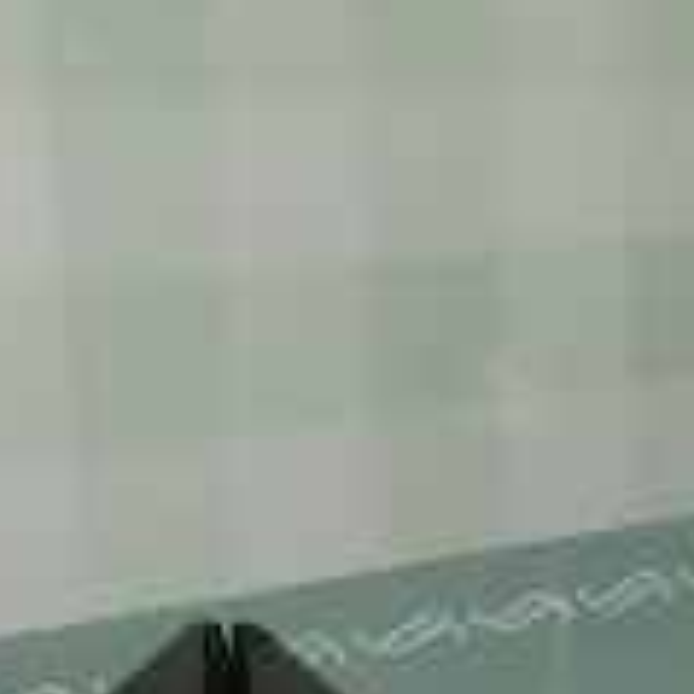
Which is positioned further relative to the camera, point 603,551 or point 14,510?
point 603,551

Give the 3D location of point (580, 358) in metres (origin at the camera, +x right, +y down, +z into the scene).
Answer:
(0.062, 0.003, 0.378)

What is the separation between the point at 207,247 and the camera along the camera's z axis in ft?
1.073

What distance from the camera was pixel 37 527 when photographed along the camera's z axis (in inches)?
12.28

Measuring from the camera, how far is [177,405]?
326 mm

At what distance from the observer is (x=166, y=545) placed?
0.327m

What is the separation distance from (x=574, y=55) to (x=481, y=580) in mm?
138

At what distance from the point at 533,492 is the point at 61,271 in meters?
0.141

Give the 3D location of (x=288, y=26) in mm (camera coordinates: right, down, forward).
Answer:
(-14, -75, 334)

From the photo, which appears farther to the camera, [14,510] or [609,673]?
[609,673]

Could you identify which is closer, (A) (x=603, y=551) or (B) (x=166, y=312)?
(B) (x=166, y=312)

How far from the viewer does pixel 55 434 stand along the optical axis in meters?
0.313

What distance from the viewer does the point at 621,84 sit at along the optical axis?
0.379m

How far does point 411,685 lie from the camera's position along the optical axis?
0.361 m

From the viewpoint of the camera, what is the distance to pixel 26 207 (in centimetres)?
30.7

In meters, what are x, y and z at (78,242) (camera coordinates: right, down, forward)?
(-0.060, -0.024, 0.313)

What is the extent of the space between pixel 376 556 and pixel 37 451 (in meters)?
0.093

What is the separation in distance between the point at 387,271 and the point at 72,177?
8.3 cm

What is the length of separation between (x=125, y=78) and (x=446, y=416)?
4.59 inches

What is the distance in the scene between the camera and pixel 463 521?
36.4 cm

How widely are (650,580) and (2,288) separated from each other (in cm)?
19.9
